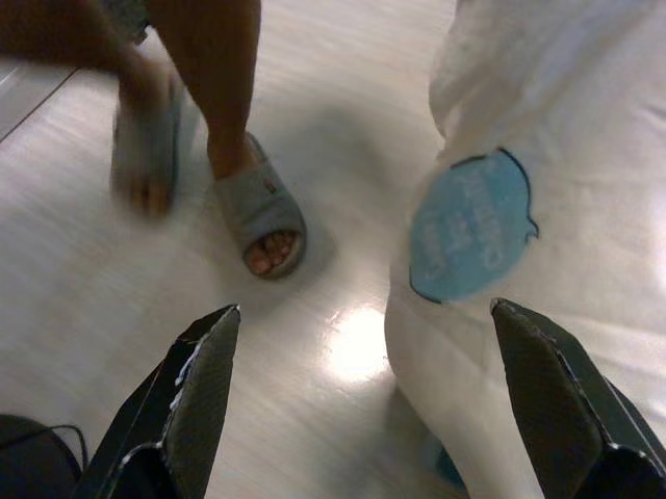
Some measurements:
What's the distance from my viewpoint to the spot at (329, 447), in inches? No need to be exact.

20

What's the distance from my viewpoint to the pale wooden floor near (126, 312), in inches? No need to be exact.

25

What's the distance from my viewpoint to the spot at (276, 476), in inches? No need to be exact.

20

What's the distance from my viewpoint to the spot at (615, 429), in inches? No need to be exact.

3

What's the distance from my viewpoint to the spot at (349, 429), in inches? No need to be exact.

21

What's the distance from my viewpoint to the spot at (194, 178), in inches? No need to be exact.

28

